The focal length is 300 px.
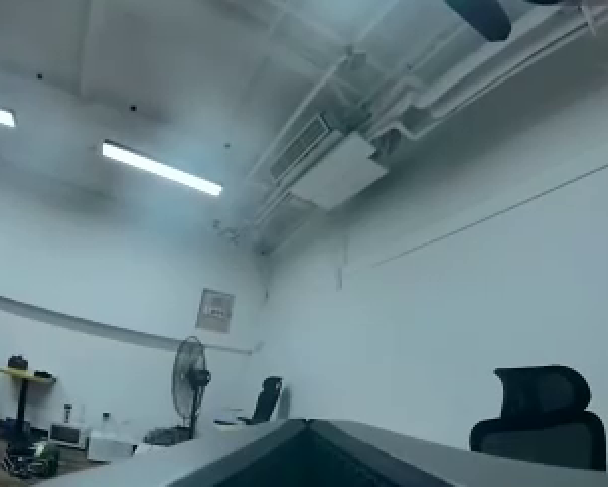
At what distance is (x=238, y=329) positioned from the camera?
171.33 inches

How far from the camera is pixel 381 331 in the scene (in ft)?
7.800

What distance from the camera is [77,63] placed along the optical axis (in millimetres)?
2336

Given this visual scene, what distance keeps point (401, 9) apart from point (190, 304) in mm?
4132

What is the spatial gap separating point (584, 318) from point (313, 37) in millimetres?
2653

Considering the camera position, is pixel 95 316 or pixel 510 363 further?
pixel 95 316

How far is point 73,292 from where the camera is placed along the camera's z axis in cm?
329.4

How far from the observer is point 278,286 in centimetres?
432.3

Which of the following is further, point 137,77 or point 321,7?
point 137,77

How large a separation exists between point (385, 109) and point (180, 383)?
3.097 m

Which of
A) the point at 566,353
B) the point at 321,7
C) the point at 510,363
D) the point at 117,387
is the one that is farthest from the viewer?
the point at 117,387

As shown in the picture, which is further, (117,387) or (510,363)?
(117,387)

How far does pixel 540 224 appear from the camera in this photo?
1.520 m

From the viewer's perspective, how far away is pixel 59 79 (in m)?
2.456

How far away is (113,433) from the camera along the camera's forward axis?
289.8 centimetres

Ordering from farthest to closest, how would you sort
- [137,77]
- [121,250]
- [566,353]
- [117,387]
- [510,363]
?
[121,250] > [117,387] > [137,77] > [510,363] > [566,353]

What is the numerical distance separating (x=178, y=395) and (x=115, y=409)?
4.437 feet

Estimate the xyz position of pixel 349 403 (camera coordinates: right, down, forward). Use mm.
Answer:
(388, 1387, 2392)

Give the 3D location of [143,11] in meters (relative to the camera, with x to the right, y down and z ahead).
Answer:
(-1.283, -1.886, 1.987)

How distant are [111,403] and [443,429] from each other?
3741mm

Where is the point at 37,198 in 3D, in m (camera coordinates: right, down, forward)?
(-3.532, -0.663, 3.309)

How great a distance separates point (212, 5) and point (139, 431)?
14.995 feet

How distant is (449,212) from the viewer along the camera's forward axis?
2162 millimetres
